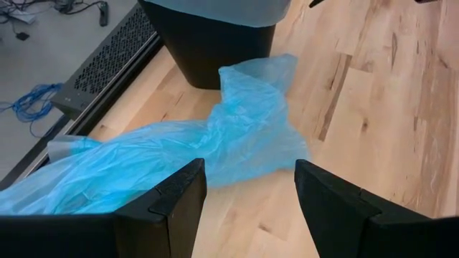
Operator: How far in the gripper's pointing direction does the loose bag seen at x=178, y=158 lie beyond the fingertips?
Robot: 12.8 centimetres
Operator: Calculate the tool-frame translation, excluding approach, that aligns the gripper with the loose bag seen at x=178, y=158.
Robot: 6.7 centimetres to the left and 5.7 centimetres down
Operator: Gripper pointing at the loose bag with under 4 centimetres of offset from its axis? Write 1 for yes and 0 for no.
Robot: 0
